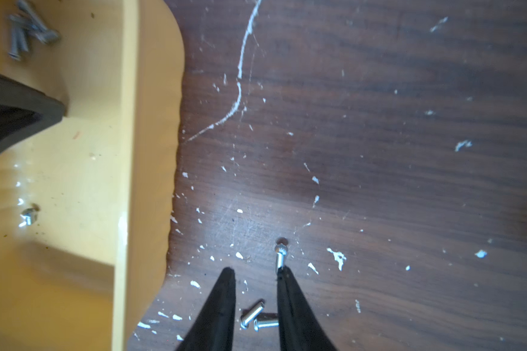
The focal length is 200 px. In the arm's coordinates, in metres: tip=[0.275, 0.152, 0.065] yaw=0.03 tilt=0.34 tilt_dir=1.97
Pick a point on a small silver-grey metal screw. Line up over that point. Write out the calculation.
Small silver-grey metal screw: pixel (249, 316)
Spot straight below the gripper: (263, 226)
Offset right in the image ≈ -0.010 m
Offset up in the image ≈ -0.074 m
Image right, in the arm's axes = (cos(yaw), sin(yaw)) = (cos(0.03), sin(0.03)) = (1.000, 0.030)
Image up, in the arm's axes = (-sin(yaw), cos(yaw)) = (-0.030, 1.000)
Move = offset right · image right + offset up · image up = -0.010 · (1.000, 0.030) + (-0.074) · (-0.030, 1.000) = (-0.008, -0.074) m
New position = tip + move = (0.275, 0.152) + (-0.008, -0.074) = (0.267, 0.078) m
Length of the move = √((-0.008)² + (-0.074)²) = 0.074 m
Lined up before the move (within 0.02 m)? 0.074 ≥ 0.02, so no
